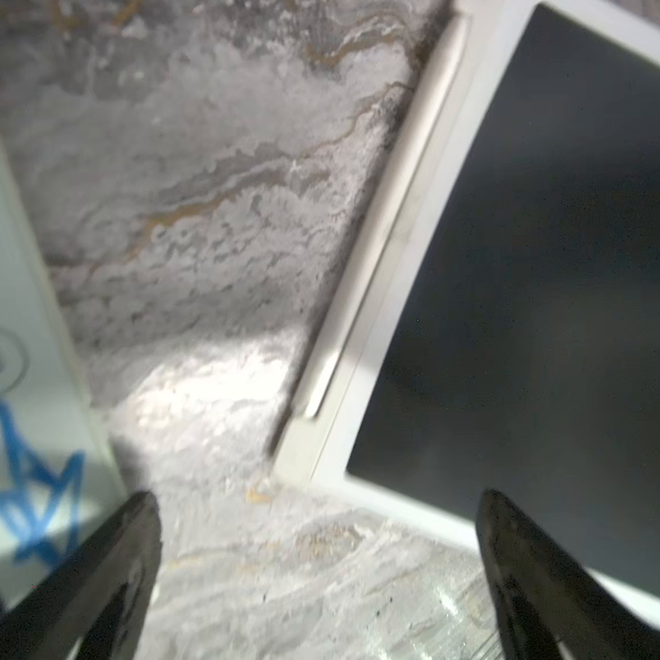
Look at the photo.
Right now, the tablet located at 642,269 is 11.9 centimeters from the gripper tips.
